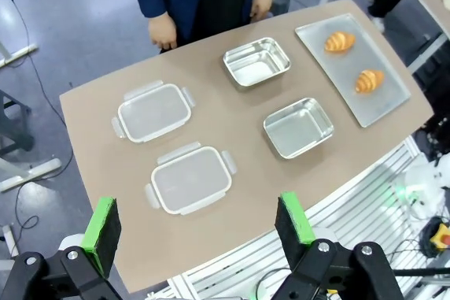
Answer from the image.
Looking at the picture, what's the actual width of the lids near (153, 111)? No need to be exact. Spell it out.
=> twenty centimetres
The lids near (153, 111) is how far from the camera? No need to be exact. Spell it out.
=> seventy-eight centimetres
